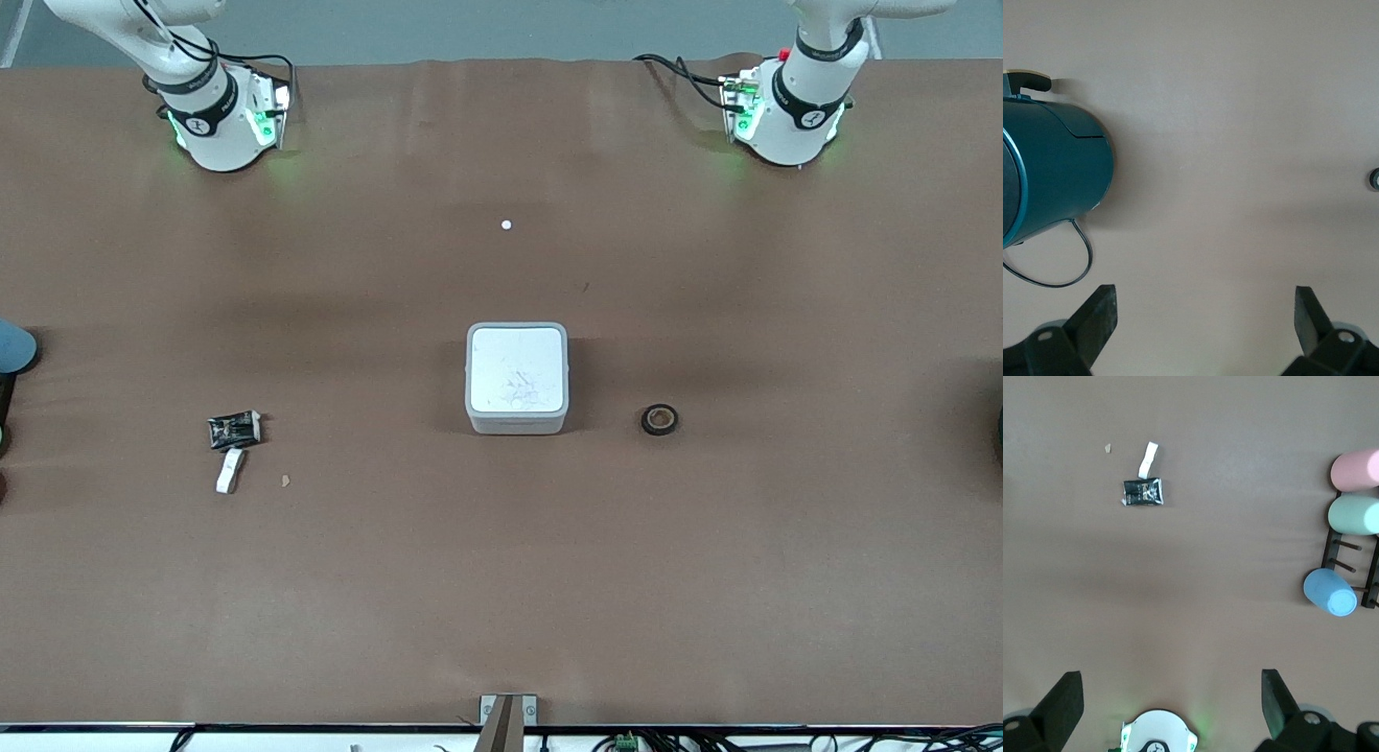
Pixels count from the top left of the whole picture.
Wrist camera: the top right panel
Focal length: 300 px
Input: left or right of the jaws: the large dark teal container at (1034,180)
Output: left
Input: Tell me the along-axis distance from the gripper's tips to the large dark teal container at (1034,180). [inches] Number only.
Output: 9.2
